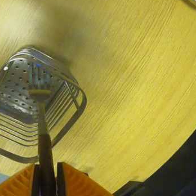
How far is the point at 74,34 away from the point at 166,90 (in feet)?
0.572

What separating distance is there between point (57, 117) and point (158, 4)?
24.0 cm

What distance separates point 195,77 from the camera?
0.294 m

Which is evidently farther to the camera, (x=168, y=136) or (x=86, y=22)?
(x=168, y=136)

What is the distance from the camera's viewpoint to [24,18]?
0.627ft

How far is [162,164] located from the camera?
37.5cm

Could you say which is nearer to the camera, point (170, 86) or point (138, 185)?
point (170, 86)

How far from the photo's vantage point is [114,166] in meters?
0.337

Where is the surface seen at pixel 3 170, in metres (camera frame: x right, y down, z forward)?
(-0.163, 0.157, 0.281)

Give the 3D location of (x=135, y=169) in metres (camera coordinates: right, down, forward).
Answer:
(0.087, 0.170, 0.359)

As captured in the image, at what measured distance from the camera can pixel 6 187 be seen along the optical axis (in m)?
0.095

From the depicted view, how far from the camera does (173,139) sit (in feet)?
1.132

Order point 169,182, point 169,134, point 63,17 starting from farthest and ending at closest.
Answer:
point 169,182 → point 169,134 → point 63,17

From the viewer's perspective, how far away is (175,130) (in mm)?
335

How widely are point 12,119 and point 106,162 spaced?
7.59 inches

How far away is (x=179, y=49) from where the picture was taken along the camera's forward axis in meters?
0.264

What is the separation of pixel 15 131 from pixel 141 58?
22.1 centimetres
